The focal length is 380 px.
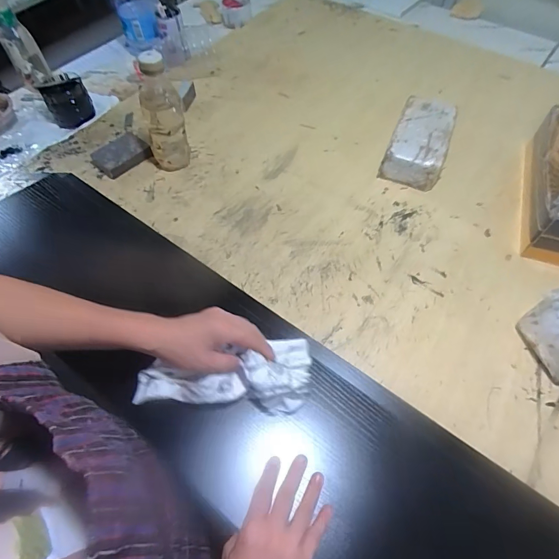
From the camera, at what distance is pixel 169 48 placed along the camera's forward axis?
1009 millimetres

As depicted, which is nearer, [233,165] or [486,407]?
[486,407]

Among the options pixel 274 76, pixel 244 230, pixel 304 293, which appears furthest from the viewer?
pixel 274 76

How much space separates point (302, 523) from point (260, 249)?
0.43 meters

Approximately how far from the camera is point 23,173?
82.5cm

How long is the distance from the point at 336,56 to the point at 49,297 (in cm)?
96.7

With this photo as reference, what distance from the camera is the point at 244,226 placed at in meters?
0.72

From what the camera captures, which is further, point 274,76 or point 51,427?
point 274,76

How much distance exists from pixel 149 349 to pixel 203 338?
2.53 inches

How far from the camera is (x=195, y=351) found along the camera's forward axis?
1.426ft

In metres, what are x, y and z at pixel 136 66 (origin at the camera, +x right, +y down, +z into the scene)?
(-0.387, -0.575, 1.026)

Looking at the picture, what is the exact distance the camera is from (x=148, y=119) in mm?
744

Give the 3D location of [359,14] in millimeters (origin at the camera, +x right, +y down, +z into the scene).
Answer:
(240, -798, 1143)

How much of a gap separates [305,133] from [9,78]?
1.32m

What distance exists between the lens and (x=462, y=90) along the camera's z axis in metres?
0.91

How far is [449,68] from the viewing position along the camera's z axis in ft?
3.13

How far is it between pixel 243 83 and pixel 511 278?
2.677ft

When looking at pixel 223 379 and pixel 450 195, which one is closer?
pixel 223 379

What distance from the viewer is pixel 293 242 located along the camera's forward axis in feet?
2.28

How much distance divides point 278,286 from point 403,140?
0.39 meters

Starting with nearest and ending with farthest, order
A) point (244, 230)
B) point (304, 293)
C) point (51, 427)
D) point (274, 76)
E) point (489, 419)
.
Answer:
point (51, 427) → point (489, 419) → point (304, 293) → point (244, 230) → point (274, 76)

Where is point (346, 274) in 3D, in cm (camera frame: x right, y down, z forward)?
(11.4, -0.9, 65.3)

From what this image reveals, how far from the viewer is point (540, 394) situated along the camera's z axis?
54.2 cm
